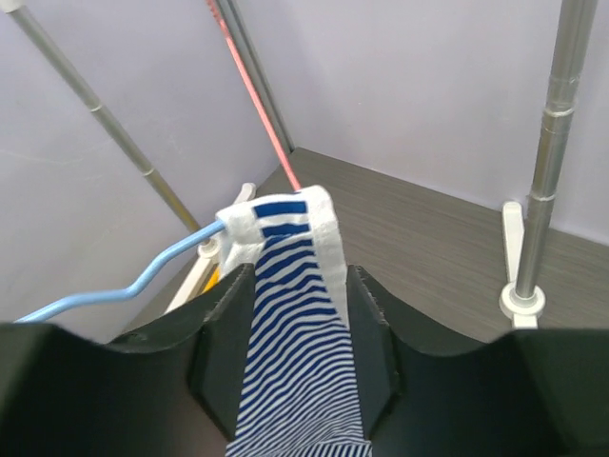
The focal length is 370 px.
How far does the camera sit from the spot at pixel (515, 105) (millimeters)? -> around 519 millimeters
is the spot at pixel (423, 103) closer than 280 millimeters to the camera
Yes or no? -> no
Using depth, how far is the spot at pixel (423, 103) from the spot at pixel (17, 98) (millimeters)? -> around 606 millimeters
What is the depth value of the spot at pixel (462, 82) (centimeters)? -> around 54.1 centimeters
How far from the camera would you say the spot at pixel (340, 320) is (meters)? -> around 0.196 meters
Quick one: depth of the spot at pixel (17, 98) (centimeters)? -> around 51.6 centimeters
